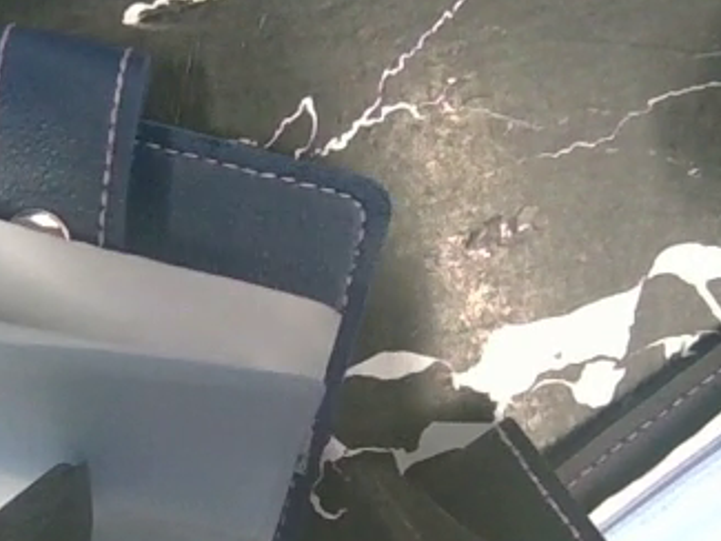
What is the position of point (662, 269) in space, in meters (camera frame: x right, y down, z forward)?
(0.047, 0.000, 0.161)

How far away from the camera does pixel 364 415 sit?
0.523 feet

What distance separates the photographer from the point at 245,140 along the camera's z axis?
0.508 ft

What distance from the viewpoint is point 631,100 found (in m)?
0.16

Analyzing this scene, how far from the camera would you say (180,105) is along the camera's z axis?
6.07 inches

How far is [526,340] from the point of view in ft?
0.53

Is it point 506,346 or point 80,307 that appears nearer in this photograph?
point 80,307

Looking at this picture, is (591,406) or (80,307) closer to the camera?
(80,307)

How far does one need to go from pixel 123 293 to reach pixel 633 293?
0.269 ft

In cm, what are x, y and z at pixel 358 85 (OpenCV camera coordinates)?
(-0.1, -2.9, 15.6)

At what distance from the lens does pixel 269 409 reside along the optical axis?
0.13 m

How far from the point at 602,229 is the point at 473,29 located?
3.7cm

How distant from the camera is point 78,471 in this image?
0.14 metres

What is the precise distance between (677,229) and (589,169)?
1.7cm

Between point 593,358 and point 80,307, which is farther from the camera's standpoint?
point 593,358

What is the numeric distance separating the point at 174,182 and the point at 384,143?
1.34 inches

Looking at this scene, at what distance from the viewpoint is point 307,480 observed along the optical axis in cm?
15.7

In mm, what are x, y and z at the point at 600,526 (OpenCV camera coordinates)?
(37, 41, 154)

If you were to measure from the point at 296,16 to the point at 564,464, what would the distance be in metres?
0.08

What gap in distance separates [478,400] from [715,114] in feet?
0.19

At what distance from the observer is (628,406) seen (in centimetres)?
16.2
